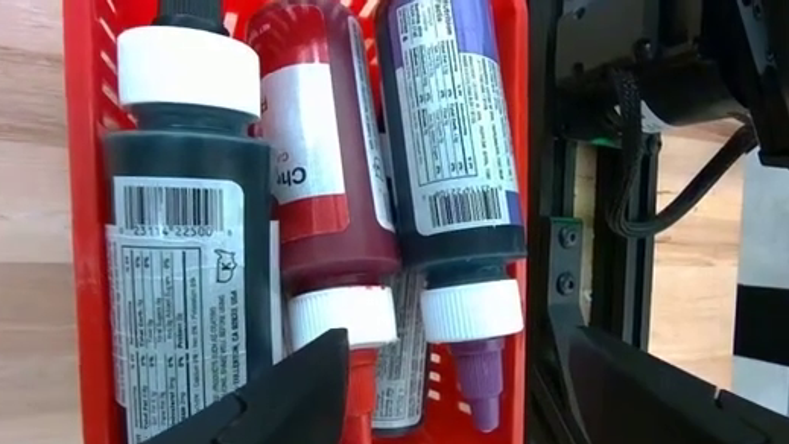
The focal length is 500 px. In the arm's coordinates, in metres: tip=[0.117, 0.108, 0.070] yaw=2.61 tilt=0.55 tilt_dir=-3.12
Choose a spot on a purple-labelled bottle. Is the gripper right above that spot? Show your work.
Purple-labelled bottle: at (446, 108)
Spot straight below the gripper: (424, 334)
Error right in the image ≈ 0.005 m
Error up in the image ≈ 0.058 m
Image right, in the arm's axes = (cos(yaw), sin(yaw)) = (cos(2.61), sin(2.61)) = (-0.862, 0.507)
Image up, in the arm's axes = (-sin(yaw), cos(yaw)) = (-0.507, -0.862)
Move = error right × image right + error up × image up = 0.005 × (-0.862, 0.507) + 0.058 × (-0.507, -0.862) = (-0.034, -0.047) m
New position = tip + move = (0.117, 0.108) + (-0.034, -0.047) = (0.083, 0.061) m
Length of the move = √((-0.034)² + (-0.047)²) = 0.058 m
Lined up (within 0.02 m)? 0.058 ≥ 0.02, so no
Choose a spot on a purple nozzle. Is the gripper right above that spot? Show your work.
Purple nozzle: at (476, 355)
Spot straight below the gripper: (424, 334)
Error right in the image ≈ 0.013 m
Error up in the image ≈ -0.006 m
Image right, in the arm's axes = (cos(yaw), sin(yaw)) = (cos(2.61), sin(2.61)) = (-0.862, 0.507)
Image up, in the arm's axes = (-sin(yaw), cos(yaw)) = (-0.507, -0.862)
Move = error right × image right + error up × image up = 0.013 × (-0.862, 0.507) + (-0.006) × (-0.507, -0.862) = (-0.008, 0.012) m
New position = tip + move = (0.117, 0.108) + (-0.008, 0.012) = (0.109, 0.120) m
Length of the move = √((-0.008)² + 0.012²) = 0.014 m
Lined up (within 0.02 m)? 0.014 < 0.02, so yes
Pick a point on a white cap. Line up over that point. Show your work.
White cap: at (473, 312)
Spot straight below the gripper: (424, 334)
Error right in the image ≈ 0.011 m
Error up in the image ≈ 0.005 m
Image right, in the arm's axes = (cos(yaw), sin(yaw)) = (cos(2.61), sin(2.61)) = (-0.862, 0.507)
Image up, in the arm's axes = (-sin(yaw), cos(yaw)) = (-0.507, -0.862)
Move = error right × image right + error up × image up = 0.011 × (-0.862, 0.507) + 0.005 × (-0.507, -0.862) = (-0.012, 0.001) m
New position = tip + move = (0.117, 0.108) + (-0.012, 0.001) = (0.105, 0.109) m
Length of the move = √((-0.012)² + 0.001²) = 0.012 m
Lined up already (within 0.02 m)? 0.012 < 0.02, so yes
